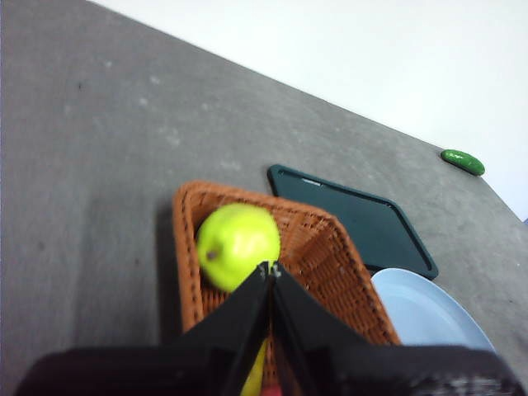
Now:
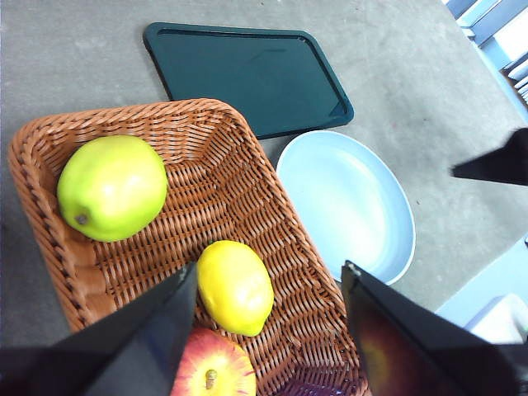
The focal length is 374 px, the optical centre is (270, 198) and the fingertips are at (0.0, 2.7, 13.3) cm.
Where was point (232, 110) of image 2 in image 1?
[336, 221]
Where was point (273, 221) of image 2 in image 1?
[366, 325]
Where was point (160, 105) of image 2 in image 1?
[281, 199]
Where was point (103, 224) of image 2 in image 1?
[228, 262]
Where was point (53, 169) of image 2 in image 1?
[193, 222]
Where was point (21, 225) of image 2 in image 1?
[148, 267]
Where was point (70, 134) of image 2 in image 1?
[214, 199]
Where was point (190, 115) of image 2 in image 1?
[301, 216]
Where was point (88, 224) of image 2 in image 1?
[215, 261]
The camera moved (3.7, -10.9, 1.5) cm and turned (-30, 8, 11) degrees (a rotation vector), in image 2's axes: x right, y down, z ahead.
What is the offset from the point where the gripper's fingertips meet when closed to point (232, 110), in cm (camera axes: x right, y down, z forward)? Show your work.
Same point in image 1: (336, 221)
Lens distortion: small
With the camera's turn undone = (336, 221) rotated by (30, -8, -11) degrees = (270, 4)
Parallax in y = 4 - 110 = -106 px
Pixels from centre = 4 - 198 = -194 px
Depth = (focal length · move down - pixels from centre · move ahead) / parallax = (374 · (-10.9) - (-194) · 1.5) / (-106) = (-4076.6 - (-291)) / (-106) = -3785.6 / (-106) = 35.7 cm
Right of the camera = (x - centre x) · depth / focal length = (232 - 270) · 35.7 / 374 = -3.6 cm
Down from the camera = (y - centre y) · depth / focal length = (110 - 198) · 35.7 / 374 = -8.4 cm
From the fingertips = (right, down, depth) - fingertips = (-3.6, -8.4, 35.7) - (0.0, 2.7, 13.3) = (-3.6, -11.1, 22.4) cm
If I closed now, would that point be between the fingertips? no
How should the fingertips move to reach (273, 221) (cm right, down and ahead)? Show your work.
Same point in image 1: (366, 325)
Lens distortion: small
With the camera's turn undone = (366, 325) rotated by (30, -8, -11) degrees = (312, 109)
Parallax in y = 109 - 221 = -112 px
Pixels from centre = 109 - 198 = -89 px
Depth = (focal length · move down - pixels from centre · move ahead) / parallax = (374 · (-10.9) - (-89) · 1.5) / (-112) = (-4076.6 - (-133.5)) / (-112) = -3943.1 / (-112) = 35.2 cm
Right of the camera = (x - centre x) · depth / focal length = (273 - 270) · 35.2 / 374 = 0.3 cm
Down from the camera = (y - centre y) · depth / focal length = (221 - 198) · 35.2 / 374 = 2.2 cm
From the fingertips = (right, down, depth) - fingertips = (0.3, 2.2, 35.2) - (0.0, 2.7, 13.3) = (0.3, -0.5, 21.9) cm
If I closed now, would that point be between the fingertips? no
